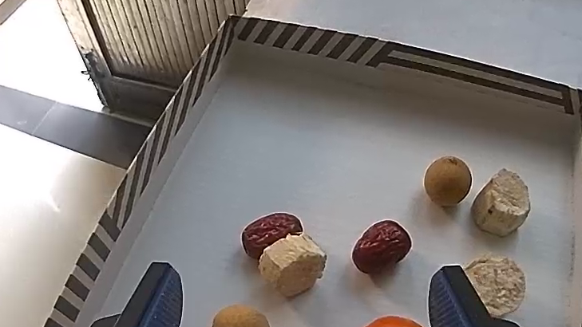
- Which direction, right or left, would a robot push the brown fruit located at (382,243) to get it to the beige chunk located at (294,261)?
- Left.
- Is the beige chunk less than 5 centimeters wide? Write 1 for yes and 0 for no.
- 1
